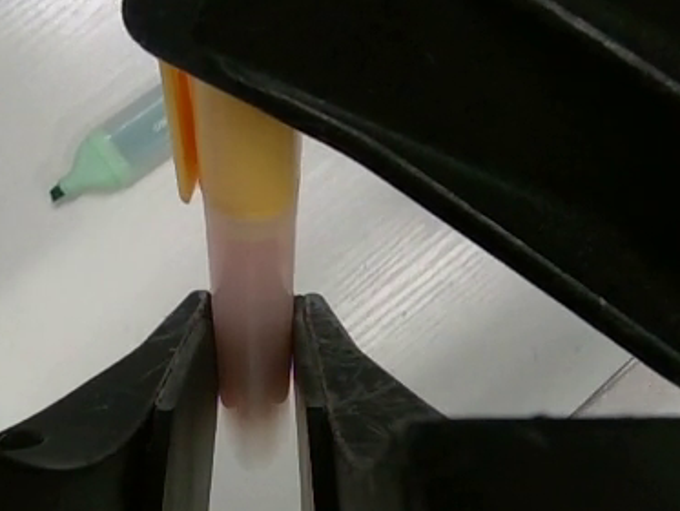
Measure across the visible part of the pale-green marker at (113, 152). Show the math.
True size ≈ 2.7 cm
Edges: (95, 128), (136, 183)
Size in the image = sqrt((136 - 95)^2 + (183 - 128)^2) = 69 px
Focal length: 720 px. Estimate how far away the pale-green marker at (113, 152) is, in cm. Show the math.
Distance from the camera = focal length * true size / size in the image = 720 * 2.7 / 69 = 28.2 cm
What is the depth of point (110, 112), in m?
0.28
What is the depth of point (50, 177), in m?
0.28
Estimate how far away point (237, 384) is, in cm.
13.2
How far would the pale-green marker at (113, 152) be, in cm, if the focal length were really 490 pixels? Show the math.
Distance from the camera = focal length * true size / size in the image = 490 * 2.7 / 69 = 19.2 cm
